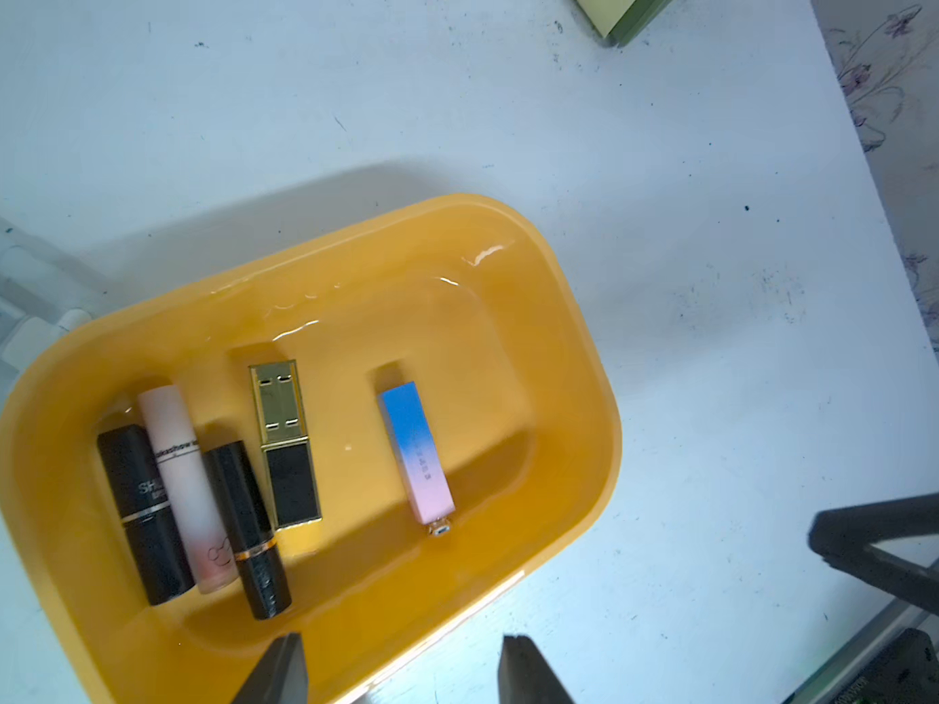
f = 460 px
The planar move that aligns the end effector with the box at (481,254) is 3 cm to the right and 4 cm up.
